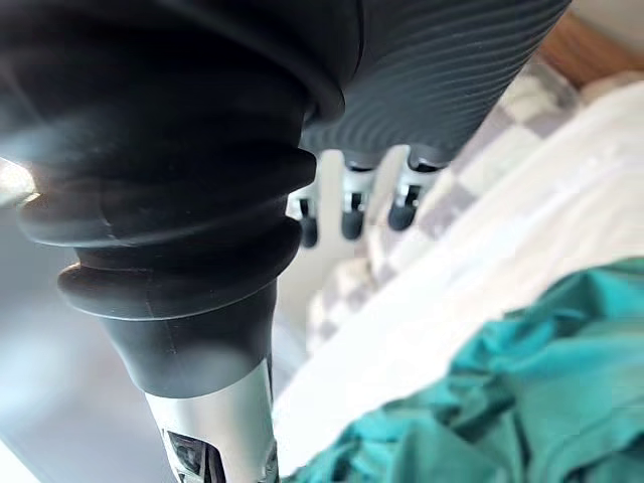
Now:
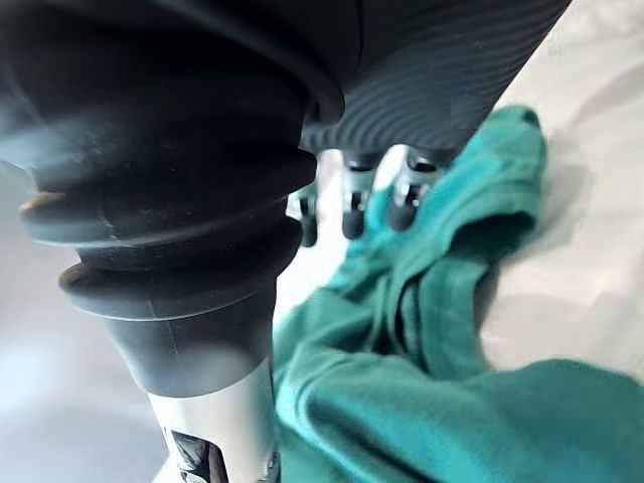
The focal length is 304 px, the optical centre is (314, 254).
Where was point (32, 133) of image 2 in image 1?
on the gripper
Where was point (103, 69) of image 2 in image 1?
on the gripper
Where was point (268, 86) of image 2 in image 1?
on the gripper
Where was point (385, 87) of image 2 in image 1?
on the gripper
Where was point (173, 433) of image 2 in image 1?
on the gripper
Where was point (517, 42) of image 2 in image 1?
on the gripper
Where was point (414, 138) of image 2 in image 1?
on the gripper
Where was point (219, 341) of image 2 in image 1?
on the gripper
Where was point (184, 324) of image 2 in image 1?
on the gripper
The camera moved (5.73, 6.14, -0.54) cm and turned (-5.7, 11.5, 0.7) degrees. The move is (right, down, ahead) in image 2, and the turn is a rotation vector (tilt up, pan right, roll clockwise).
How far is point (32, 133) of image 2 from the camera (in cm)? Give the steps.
Same point in image 1: it moves with the camera, so can't triangulate
Estimated depth ≈ 4.3 cm
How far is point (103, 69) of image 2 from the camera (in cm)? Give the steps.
Same point in image 1: it moves with the camera, so can't triangulate
Estimated depth ≈ 3.9 cm
